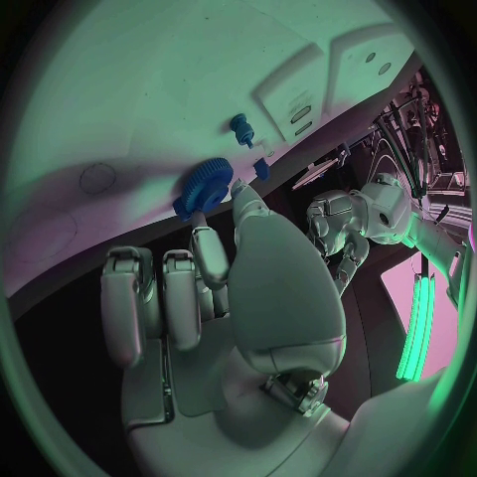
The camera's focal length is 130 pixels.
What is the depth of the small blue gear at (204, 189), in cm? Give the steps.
Physical size ≈ 7.4 cm
Edge pixels: (182, 220), (226, 161)
Size in the image = √((226 − 182)² + (220 − 161)²) = 74 px
Distance = focal length × physical size ÷ size in the image = 130 × 7.4 ÷ 74 = 13.0 cm
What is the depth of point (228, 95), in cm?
6.2
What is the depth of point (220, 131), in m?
0.088
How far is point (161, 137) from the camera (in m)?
0.062
